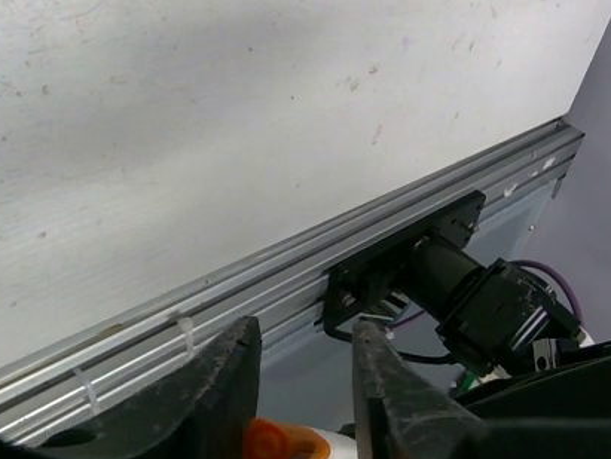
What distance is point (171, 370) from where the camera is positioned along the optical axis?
0.350ft

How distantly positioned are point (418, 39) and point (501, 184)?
0.282 metres

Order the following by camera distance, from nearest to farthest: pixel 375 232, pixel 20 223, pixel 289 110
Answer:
1. pixel 20 223
2. pixel 289 110
3. pixel 375 232

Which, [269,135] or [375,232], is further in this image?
[375,232]

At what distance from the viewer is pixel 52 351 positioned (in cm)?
30.2

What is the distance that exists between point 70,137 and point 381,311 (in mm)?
356

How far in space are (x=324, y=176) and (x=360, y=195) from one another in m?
0.051

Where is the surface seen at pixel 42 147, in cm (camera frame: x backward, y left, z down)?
(-23.6, 10.4, -3.2)

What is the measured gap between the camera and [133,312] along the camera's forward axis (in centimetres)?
32.5

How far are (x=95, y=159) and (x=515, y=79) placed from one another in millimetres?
359

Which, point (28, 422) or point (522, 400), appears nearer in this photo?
point (522, 400)

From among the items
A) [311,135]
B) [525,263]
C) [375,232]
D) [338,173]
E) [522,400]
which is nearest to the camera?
[522,400]

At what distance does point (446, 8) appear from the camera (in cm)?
36.5

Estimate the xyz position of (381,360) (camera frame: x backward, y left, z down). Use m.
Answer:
(-0.113, -0.015, 0.026)

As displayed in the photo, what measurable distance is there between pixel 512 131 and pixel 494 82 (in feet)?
0.303

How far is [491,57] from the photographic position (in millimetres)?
436

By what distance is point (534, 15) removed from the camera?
1.462 feet

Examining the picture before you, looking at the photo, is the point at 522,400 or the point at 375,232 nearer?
the point at 522,400

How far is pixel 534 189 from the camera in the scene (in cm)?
66.9

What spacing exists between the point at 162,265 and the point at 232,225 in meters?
0.047

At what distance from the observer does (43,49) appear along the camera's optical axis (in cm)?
21.6

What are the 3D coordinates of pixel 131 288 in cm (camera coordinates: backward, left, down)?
(-31.5, 9.3, 3.2)

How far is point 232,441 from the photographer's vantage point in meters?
0.110
